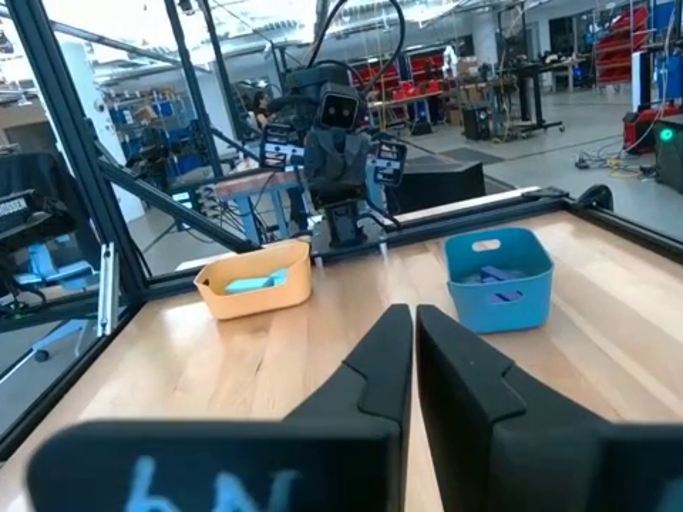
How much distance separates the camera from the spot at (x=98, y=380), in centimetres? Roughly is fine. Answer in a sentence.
The spot at (x=98, y=380) sits 55 centimetres from the camera.

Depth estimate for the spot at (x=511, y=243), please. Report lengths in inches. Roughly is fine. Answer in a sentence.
In camera coordinates, the spot at (x=511, y=243) has a depth of 22 inches.

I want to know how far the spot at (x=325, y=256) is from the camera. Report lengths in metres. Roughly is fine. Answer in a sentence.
In camera coordinates, the spot at (x=325, y=256) has a depth of 0.75 metres.

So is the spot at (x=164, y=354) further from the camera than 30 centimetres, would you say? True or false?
True.

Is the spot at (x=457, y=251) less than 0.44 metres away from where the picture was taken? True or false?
False.

